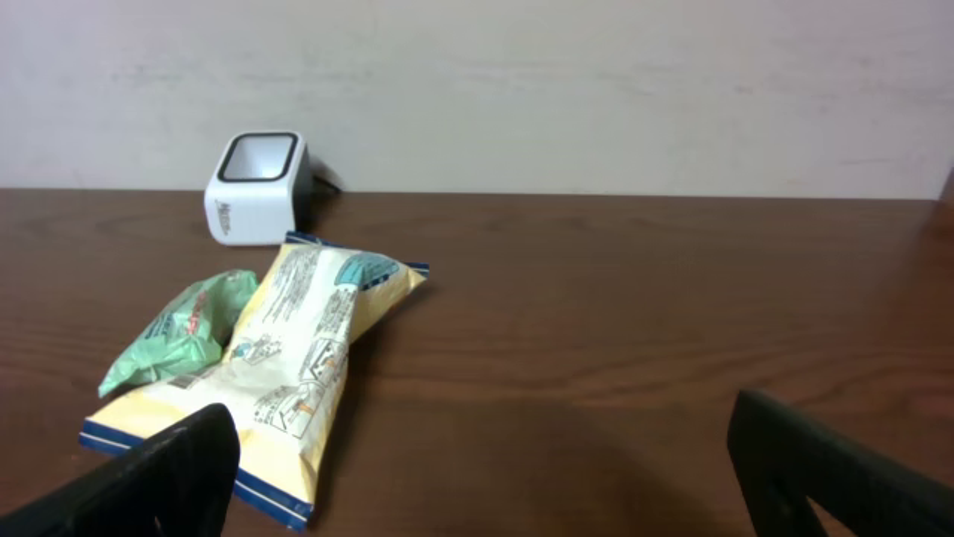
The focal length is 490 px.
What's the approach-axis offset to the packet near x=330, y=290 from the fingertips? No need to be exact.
Approximately 219 mm.
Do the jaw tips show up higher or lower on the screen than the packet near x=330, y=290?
The jaw tips are lower in the frame.
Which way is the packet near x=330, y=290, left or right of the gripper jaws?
I'd say left.
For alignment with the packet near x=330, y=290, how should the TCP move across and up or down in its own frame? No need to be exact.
It's 98 mm left and 79 mm down in the gripper's frame.
